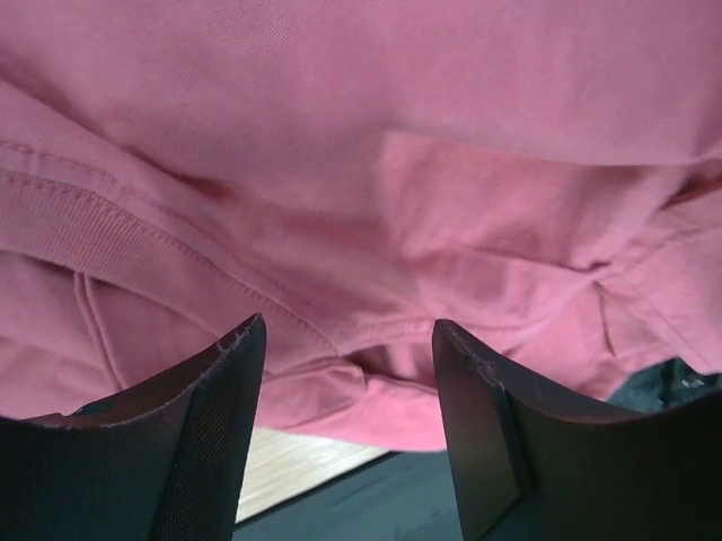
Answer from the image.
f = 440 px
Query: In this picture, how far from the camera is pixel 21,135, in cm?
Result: 12.3
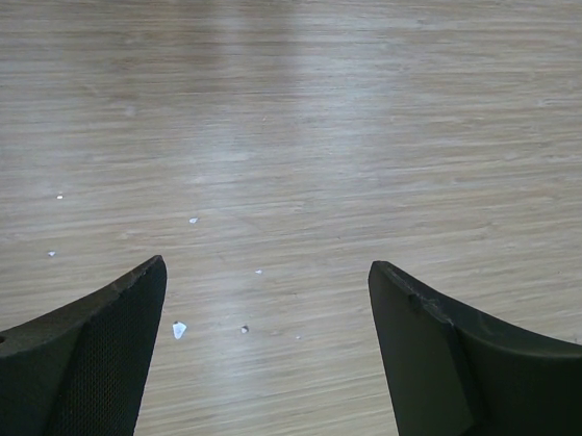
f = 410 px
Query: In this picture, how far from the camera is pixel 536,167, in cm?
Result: 28.6
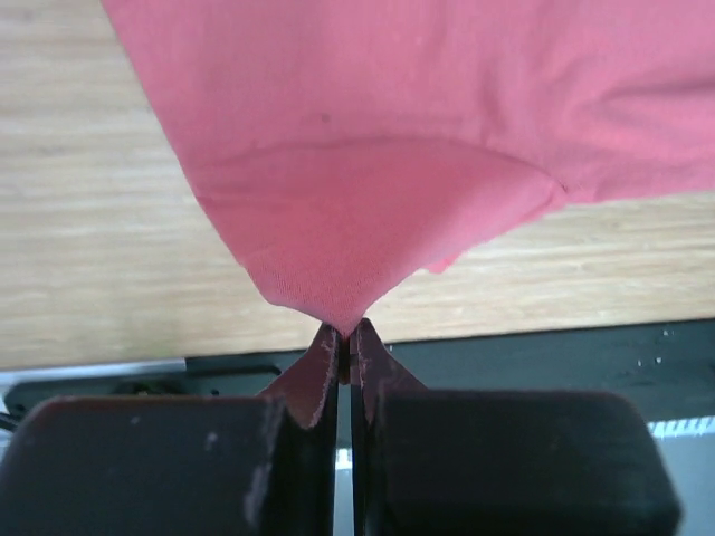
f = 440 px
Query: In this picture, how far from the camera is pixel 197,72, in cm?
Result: 24.0
